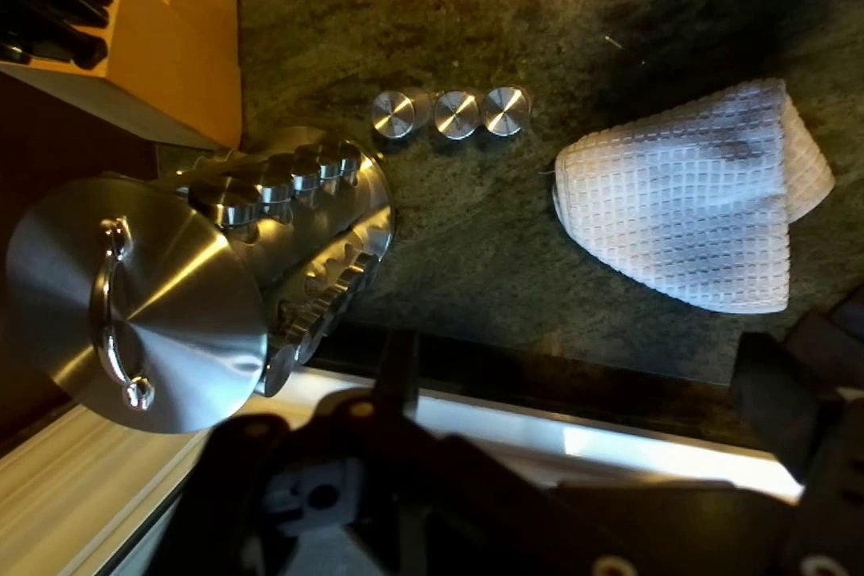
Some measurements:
> If the white towel at (686, 185) marks the destination, how far should the wooden knife block at (160, 89) travel left/right, up/down and forward/back as the camera sees it?
(1) right: 48.8 cm; up: 7.6 cm; forward: 5.0 cm (2) left: 48.8 cm; up: 7.6 cm; forward: 5.0 cm (3) right: 48.8 cm; down: 7.6 cm; forward: 5.0 cm (4) left: 48.8 cm; down: 7.6 cm; forward: 5.0 cm
3
> In the frame, which way do you look from the wooden knife block at (160, 89) to find the curved shiny handle at (139, 393): down or up?
(1) up (2) down
2
> Would the white towel at (686, 185) turn out too wide for fingers spreading to 40 cm?
(1) No (2) Yes
1
> Does the curved shiny handle at (139, 393) appear to the left or to the right of the white towel at (686, 185) in the frame?
(1) right (2) left
2
> in terms of distance from the camera, is the curved shiny handle at (139, 393) farther or closer than the white towel at (686, 185)?
(1) closer (2) farther
1
